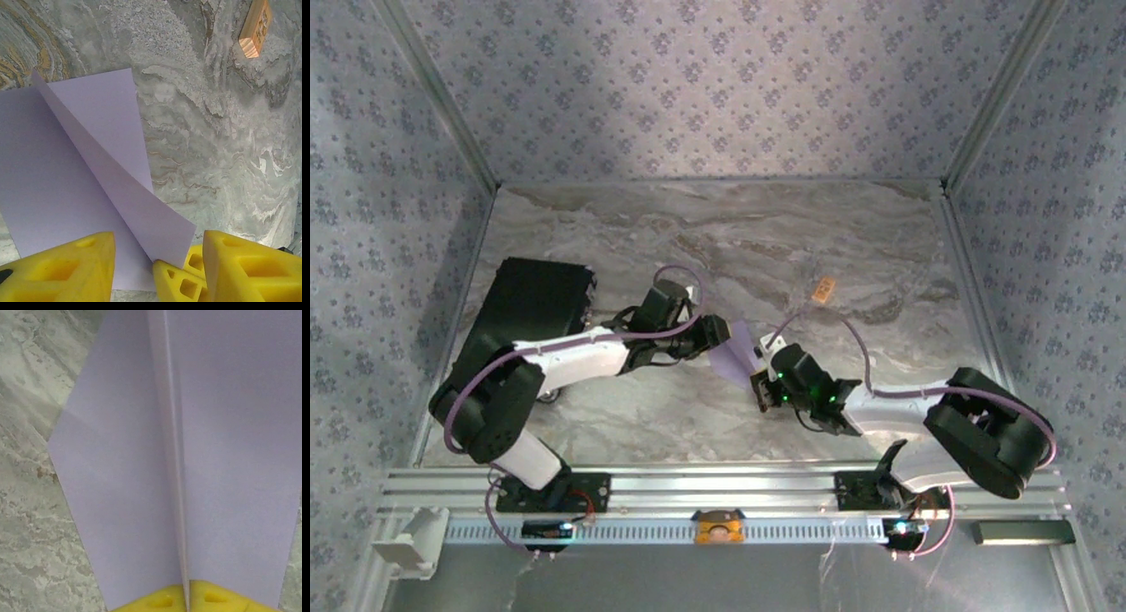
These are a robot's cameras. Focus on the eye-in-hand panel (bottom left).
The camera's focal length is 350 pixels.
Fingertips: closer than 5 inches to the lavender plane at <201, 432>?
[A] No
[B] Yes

B

